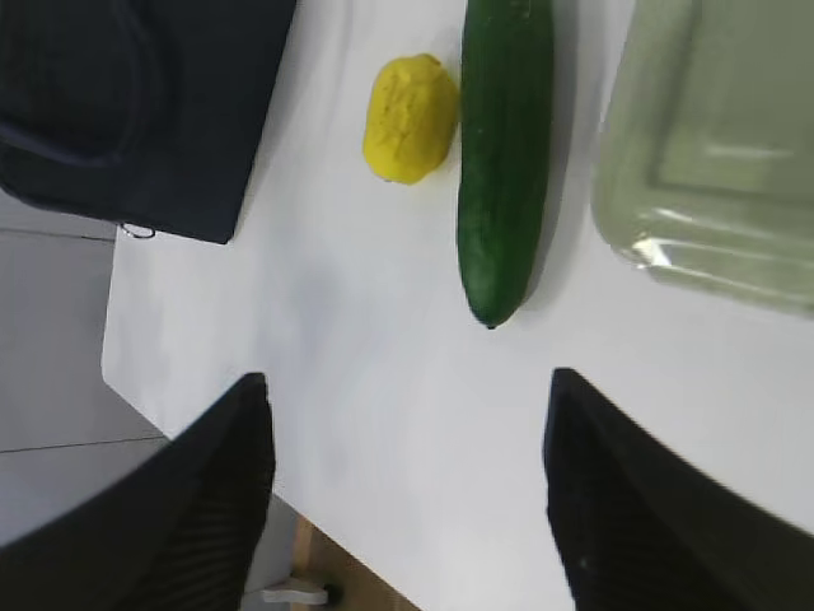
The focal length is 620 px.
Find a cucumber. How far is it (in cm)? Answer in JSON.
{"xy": [506, 75], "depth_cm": 28.0}
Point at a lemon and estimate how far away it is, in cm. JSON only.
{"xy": [413, 101], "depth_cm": 33.1}
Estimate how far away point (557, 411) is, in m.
0.11
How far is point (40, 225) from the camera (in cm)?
112.0
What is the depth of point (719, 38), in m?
0.19
